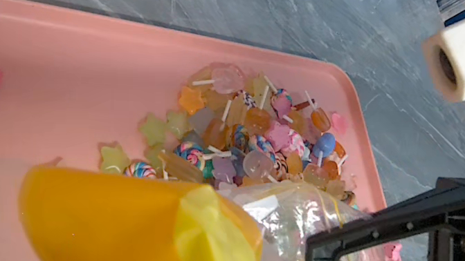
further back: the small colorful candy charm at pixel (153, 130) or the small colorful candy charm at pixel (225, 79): small colorful candy charm at pixel (225, 79)
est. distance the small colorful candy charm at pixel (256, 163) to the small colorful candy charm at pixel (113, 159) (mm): 102
